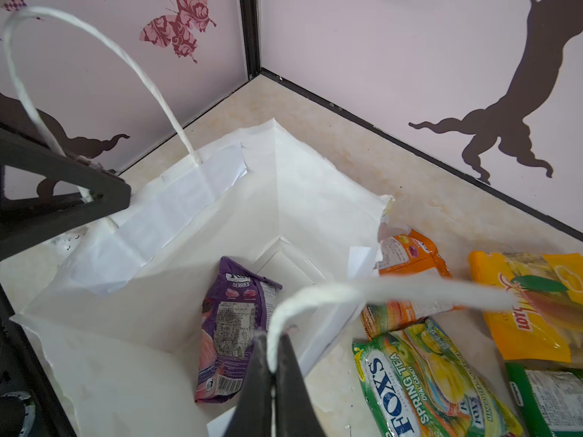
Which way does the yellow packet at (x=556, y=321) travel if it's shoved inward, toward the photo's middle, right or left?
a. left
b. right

a

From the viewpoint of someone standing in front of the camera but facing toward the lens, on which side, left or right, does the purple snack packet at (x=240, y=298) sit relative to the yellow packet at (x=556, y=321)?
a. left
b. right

b

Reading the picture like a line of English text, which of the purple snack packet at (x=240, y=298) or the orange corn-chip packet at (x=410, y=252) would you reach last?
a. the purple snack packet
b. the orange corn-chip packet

b

